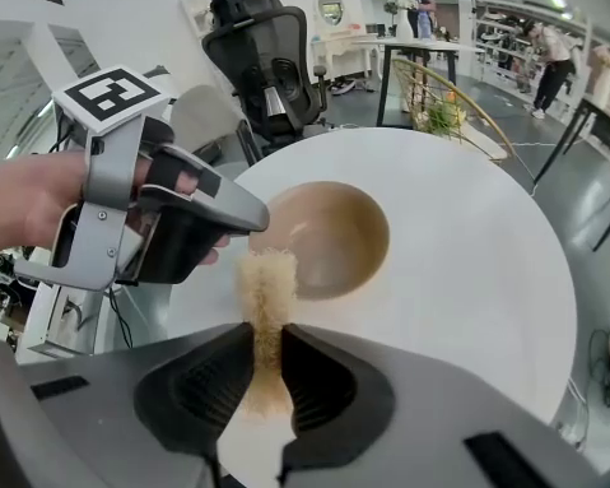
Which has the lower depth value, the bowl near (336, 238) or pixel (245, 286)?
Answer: pixel (245, 286)
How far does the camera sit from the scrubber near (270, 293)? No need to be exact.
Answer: around 10 cm
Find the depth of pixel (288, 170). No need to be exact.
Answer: around 29 cm
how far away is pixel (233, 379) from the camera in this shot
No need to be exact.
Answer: around 9 cm
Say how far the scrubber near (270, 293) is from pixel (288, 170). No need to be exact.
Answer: around 24 cm
